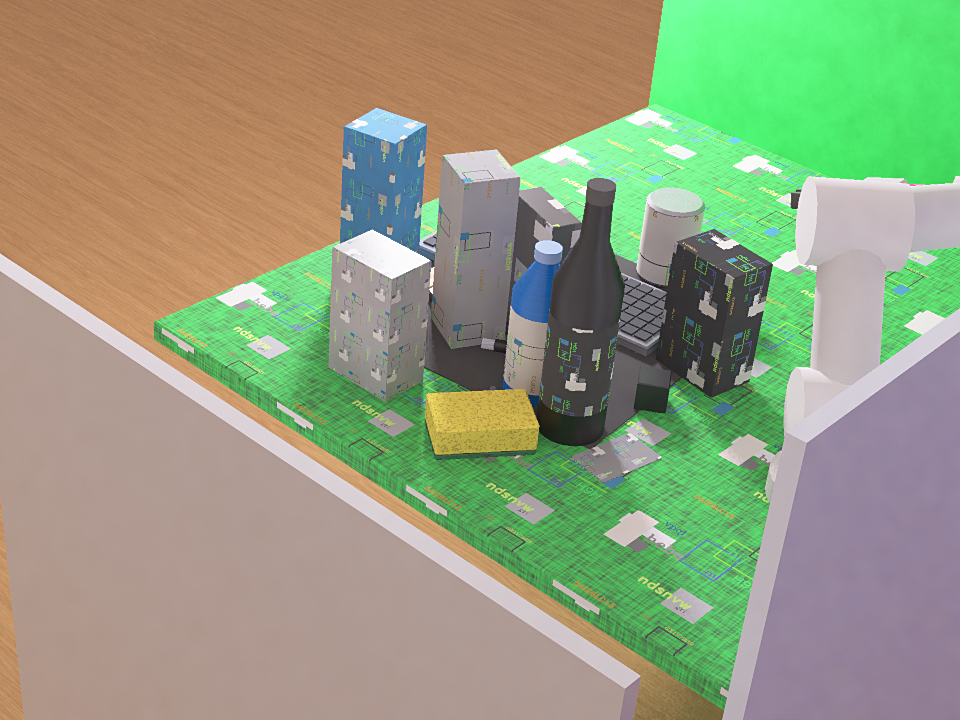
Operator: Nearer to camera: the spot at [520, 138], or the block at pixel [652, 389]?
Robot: The block at pixel [652, 389]
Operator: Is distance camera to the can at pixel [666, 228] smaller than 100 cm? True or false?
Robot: False
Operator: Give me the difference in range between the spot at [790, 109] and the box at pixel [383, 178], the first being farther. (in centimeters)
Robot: 45 cm
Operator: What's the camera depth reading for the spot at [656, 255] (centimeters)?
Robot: 207 cm
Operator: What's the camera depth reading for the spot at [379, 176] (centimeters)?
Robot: 196 cm
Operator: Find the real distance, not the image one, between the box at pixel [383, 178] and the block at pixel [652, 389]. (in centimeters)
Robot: 41 cm
